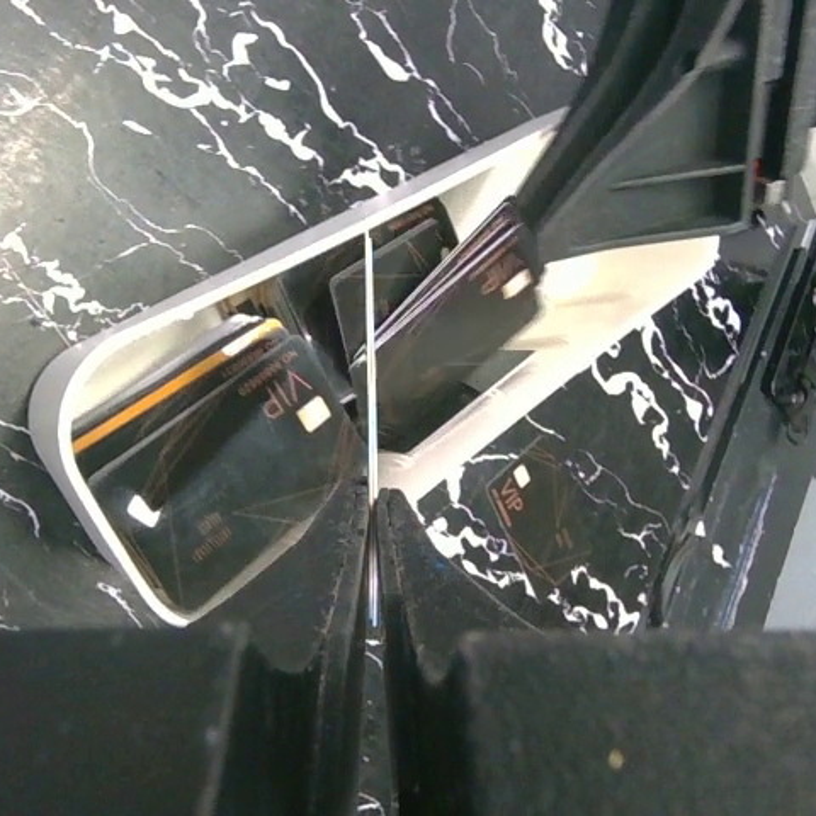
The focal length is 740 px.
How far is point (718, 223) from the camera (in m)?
0.277
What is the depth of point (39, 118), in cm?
26.9
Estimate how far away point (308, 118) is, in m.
0.332
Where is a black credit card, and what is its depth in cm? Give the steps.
Location: (211, 497)
Edges: (133, 554), (338, 409)
Apparent size = sqrt((338 - 133)^2 + (554 - 409)^2) = 251 px
Physical size ≈ 8.4 cm
Distance from the camera = focal length * physical size / apparent size = 740 * 8.4 / 251 = 24.8 cm
